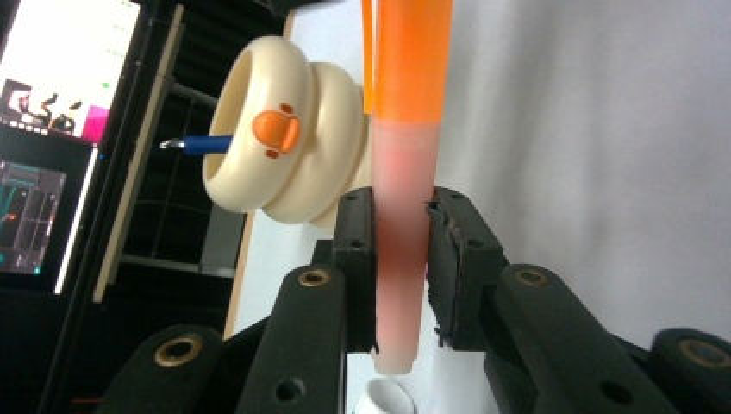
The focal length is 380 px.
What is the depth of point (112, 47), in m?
1.419
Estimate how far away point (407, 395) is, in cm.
18.3
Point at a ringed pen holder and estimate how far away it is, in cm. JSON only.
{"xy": [295, 159], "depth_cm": 19.0}
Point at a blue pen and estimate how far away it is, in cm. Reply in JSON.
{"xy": [197, 144], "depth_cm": 22.8}
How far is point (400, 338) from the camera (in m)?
0.112
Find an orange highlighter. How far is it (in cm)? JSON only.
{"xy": [404, 81], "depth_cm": 8.1}
